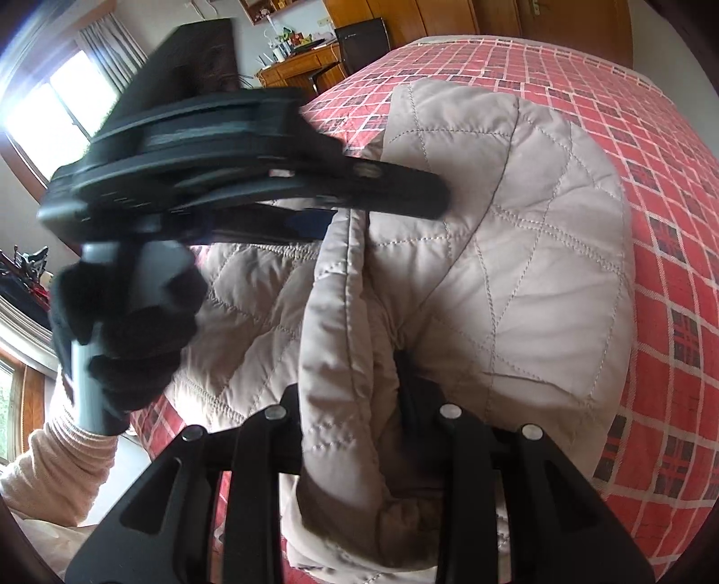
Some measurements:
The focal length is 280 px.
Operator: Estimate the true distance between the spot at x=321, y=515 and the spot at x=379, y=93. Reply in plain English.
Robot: The Euclidean distance from the spot at x=321, y=515 to the spot at x=379, y=93 measures 59.3 cm.
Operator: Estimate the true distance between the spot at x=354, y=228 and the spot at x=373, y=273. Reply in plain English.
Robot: The Euclidean distance from the spot at x=354, y=228 to the spot at x=373, y=273 measures 2.1 cm.
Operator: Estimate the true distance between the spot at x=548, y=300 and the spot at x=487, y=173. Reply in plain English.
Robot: The Euclidean distance from the spot at x=548, y=300 to the spot at x=487, y=173 measures 6.8 cm.
